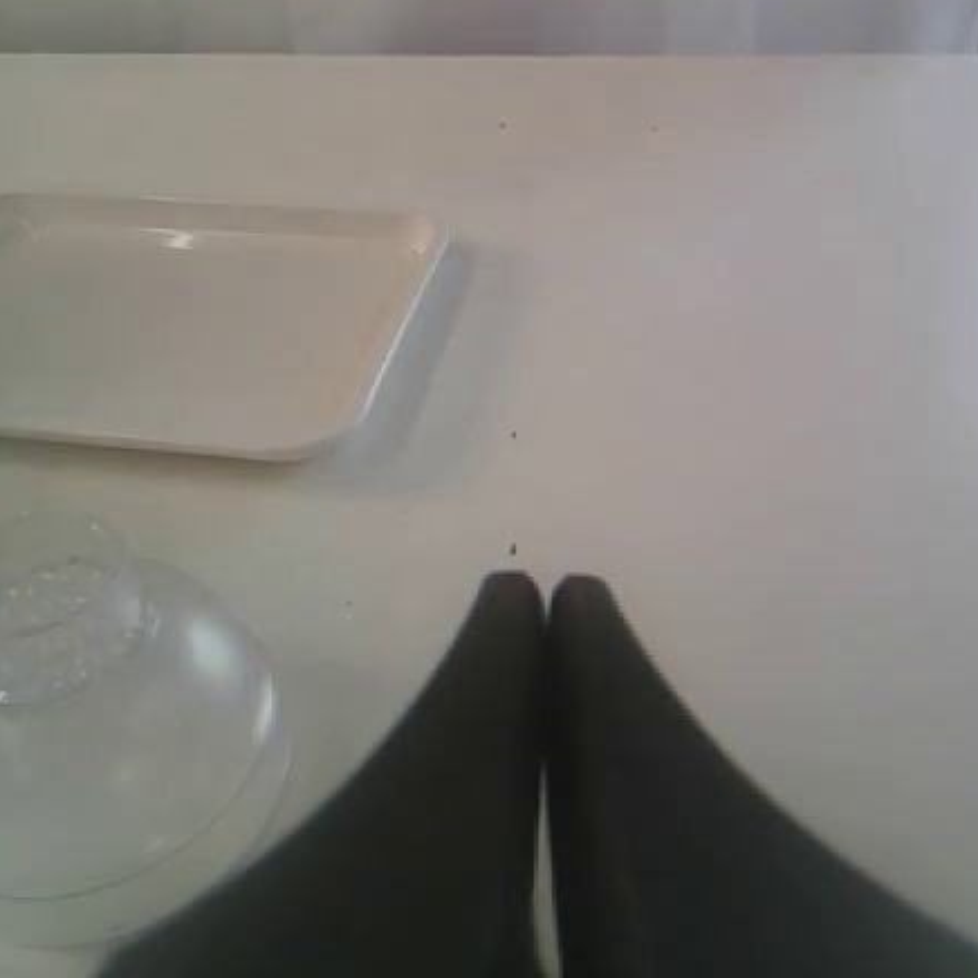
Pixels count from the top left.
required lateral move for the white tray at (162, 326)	Left
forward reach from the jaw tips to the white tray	339 millimetres
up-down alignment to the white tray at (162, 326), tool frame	62 millimetres down
